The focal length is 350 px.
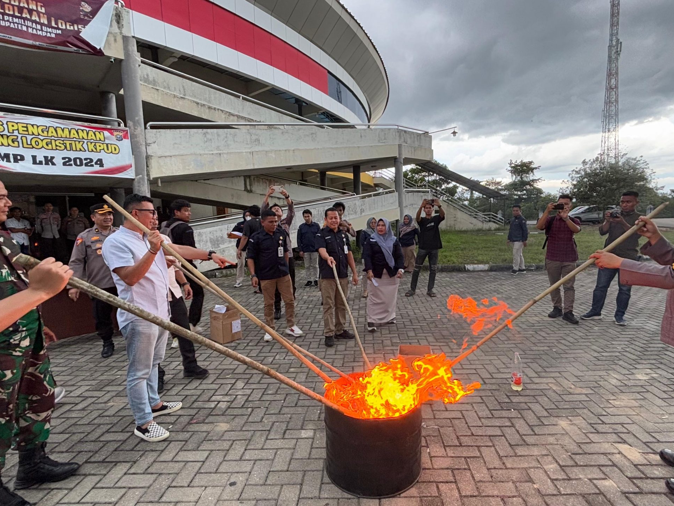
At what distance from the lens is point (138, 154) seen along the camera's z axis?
9267mm

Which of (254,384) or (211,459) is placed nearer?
(211,459)

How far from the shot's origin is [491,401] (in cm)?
368

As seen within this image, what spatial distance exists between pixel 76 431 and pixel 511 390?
459 centimetres

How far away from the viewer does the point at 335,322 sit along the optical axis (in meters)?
6.00

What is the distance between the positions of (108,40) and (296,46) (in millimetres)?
12326

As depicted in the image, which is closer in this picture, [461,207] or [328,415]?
[328,415]

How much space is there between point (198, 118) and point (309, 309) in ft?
29.2

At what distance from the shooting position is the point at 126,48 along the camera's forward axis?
869 cm

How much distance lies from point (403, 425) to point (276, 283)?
3.97 metres

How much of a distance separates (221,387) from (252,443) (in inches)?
50.9

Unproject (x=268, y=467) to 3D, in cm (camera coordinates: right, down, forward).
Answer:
(-55, 176, 289)

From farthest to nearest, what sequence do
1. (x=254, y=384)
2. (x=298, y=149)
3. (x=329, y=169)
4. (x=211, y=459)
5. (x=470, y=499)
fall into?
1. (x=329, y=169)
2. (x=298, y=149)
3. (x=254, y=384)
4. (x=211, y=459)
5. (x=470, y=499)

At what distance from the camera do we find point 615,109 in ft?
139

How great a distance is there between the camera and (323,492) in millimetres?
2595

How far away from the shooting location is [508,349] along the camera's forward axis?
5071 mm

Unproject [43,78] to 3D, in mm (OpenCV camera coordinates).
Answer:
(-7500, -4483, 9561)

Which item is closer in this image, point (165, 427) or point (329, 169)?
point (165, 427)

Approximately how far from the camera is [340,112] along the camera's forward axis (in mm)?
23390

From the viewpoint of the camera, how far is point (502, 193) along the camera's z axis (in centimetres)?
2844

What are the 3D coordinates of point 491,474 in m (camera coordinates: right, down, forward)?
(1.22, 1.73, 2.62)

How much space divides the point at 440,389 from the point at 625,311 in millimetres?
5504

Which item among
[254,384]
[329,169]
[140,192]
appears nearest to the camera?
[254,384]
